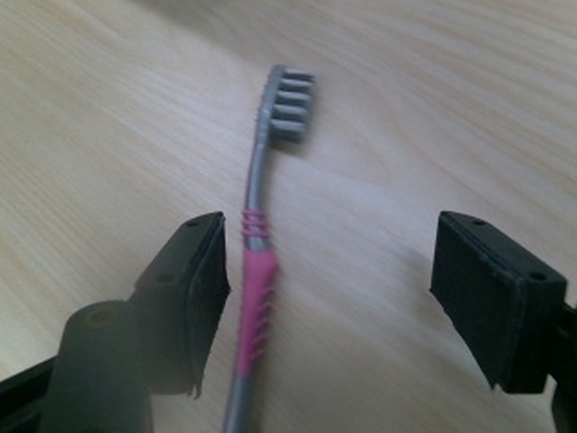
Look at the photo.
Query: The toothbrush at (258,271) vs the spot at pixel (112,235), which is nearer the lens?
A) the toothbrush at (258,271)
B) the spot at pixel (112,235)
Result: A)
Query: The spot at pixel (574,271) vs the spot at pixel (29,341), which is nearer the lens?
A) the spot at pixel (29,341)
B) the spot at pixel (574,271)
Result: B)
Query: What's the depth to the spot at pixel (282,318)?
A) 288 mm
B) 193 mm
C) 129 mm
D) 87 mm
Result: C)
